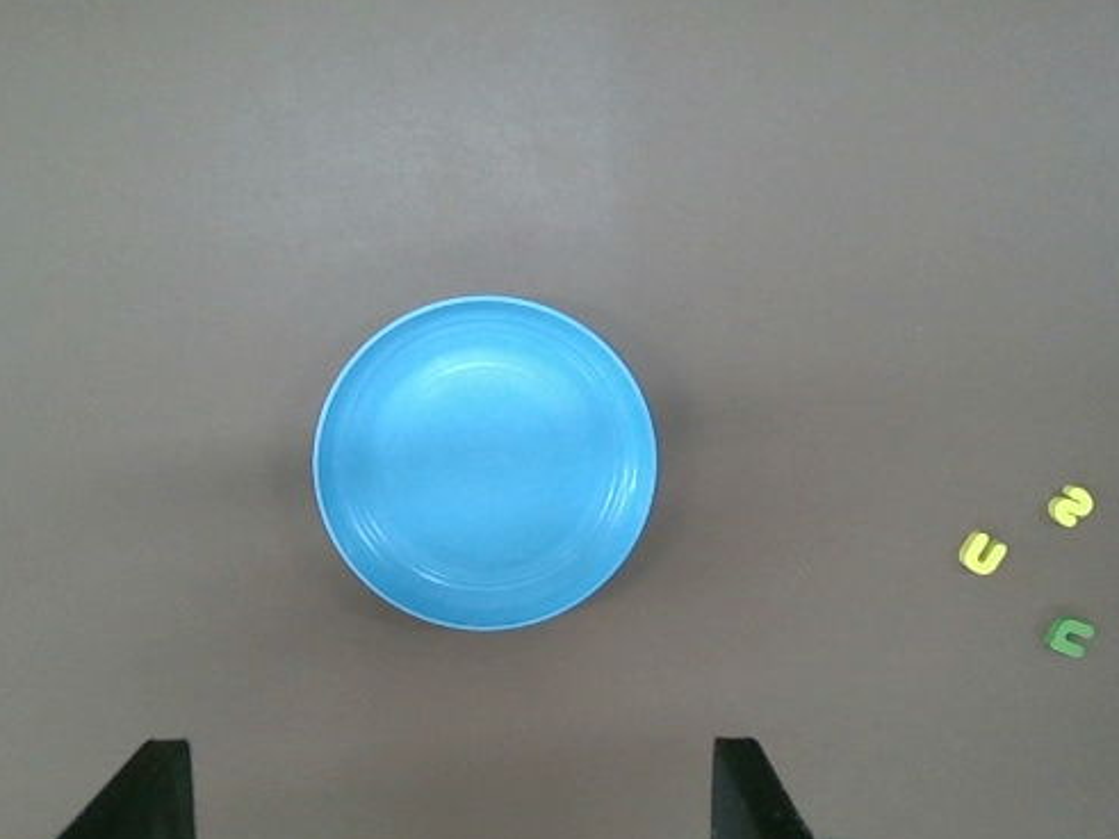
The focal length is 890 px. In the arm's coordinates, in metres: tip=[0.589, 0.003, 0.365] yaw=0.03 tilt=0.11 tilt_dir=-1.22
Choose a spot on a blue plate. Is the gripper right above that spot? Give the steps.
Blue plate: at (486, 438)
Where the gripper would land: (471, 412)
Gap right in the picture ≈ 0.010 m
Gap up in the picture ≈ -0.016 m
Picture right, in the arm's axes = (cos(yaw), sin(yaw)) = (cos(0.03), sin(0.03)) = (1.000, 0.030)
Picture up, in the arm's axes = (-sin(yaw), cos(yaw)) = (-0.030, 1.000)
Move = gap right × picture right + gap up × picture up = 0.010 × (1.000, 0.030) + (-0.016) × (-0.030, 1.000) = (0.010, -0.016) m
New position = tip + move = (0.589, 0.003) + (0.010, -0.016) = (0.599, -0.013) m
Distance to move = √(0.010² + (-0.016)²) = 0.019 m
Lined up (within 0.02 m)? 0.019 < 0.02, so yes
